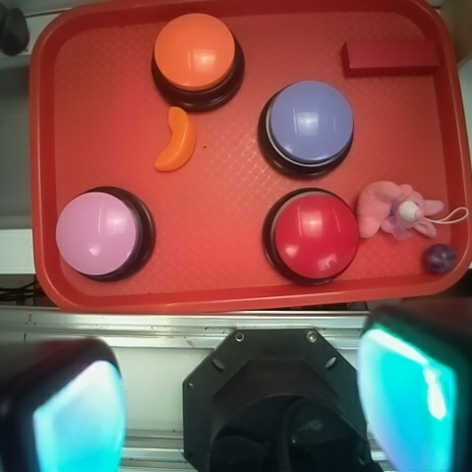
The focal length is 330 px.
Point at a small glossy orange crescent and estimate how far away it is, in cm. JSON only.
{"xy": [177, 141], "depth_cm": 29.2}
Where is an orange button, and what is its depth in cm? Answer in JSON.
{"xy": [197, 54], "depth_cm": 27.1}
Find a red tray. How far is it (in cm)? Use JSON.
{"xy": [232, 266], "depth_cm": 30.5}
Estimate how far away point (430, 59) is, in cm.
30.2
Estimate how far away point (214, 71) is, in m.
0.273
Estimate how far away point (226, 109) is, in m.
0.307
